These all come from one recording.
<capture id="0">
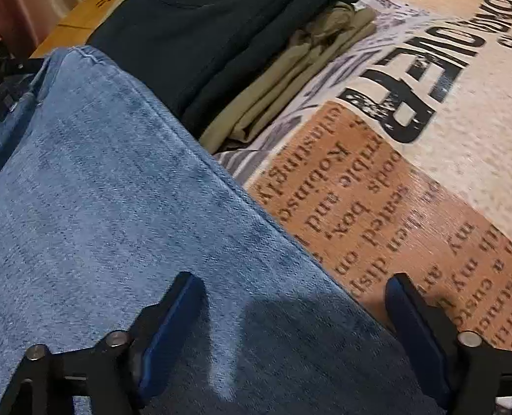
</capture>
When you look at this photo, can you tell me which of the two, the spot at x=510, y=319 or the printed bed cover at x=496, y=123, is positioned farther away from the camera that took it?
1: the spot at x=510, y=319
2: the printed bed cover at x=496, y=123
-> 2
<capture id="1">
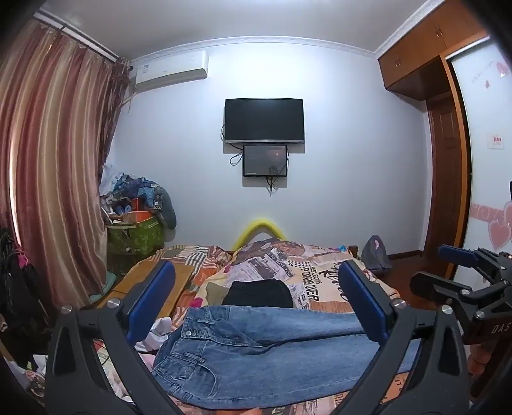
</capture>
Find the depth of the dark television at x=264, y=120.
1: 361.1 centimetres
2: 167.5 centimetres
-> 2
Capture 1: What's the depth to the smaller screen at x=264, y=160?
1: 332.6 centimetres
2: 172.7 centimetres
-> 2
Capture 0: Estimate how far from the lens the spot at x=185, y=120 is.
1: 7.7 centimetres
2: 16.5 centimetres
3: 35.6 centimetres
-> 2
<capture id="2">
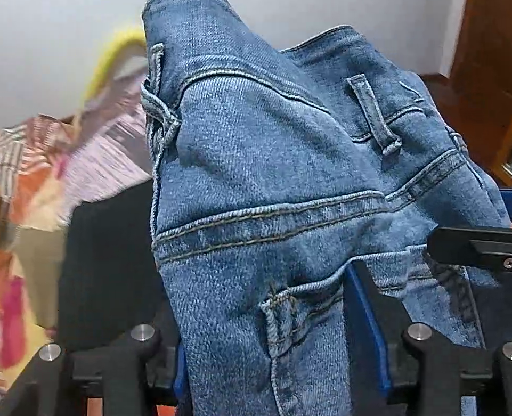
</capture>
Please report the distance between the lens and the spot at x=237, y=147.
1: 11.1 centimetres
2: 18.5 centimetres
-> 1
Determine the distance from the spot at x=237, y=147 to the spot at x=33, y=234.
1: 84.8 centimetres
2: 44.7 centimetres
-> 2
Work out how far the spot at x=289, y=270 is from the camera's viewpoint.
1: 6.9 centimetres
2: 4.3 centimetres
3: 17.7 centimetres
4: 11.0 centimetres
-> 4
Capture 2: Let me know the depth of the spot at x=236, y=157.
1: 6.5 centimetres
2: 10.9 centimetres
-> 2
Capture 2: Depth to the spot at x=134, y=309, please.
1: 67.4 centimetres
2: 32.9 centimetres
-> 2
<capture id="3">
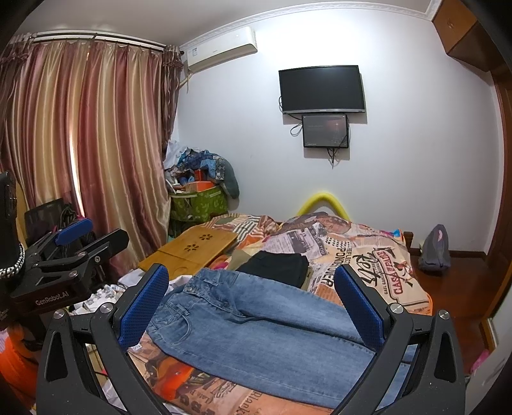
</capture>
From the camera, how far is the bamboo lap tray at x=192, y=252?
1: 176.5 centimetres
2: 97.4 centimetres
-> 2
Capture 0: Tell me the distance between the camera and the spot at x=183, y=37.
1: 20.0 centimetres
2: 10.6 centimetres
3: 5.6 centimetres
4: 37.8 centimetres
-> 1
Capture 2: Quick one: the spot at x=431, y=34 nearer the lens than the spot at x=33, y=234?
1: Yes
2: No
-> 2
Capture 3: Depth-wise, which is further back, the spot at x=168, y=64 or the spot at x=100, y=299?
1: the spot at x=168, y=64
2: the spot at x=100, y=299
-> 1
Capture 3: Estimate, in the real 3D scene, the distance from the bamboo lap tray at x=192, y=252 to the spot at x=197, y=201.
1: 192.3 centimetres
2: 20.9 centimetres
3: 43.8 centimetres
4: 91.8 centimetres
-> 4
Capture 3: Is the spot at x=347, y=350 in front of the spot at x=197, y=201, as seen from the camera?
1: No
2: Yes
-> 2
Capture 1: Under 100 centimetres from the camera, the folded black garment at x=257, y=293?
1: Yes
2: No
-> 1
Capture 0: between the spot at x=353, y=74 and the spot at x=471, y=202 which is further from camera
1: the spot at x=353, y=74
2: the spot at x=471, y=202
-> 1
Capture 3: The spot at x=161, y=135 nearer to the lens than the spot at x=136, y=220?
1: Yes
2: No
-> 2
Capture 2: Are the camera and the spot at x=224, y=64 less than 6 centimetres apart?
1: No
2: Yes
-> 1
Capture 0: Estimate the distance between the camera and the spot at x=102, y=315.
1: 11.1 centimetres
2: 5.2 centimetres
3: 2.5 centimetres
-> 1
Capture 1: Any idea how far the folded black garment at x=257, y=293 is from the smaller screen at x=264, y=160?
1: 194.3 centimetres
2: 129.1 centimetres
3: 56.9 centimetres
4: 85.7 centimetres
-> 2
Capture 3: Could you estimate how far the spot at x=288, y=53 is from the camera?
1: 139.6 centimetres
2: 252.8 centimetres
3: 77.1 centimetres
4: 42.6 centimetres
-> 1
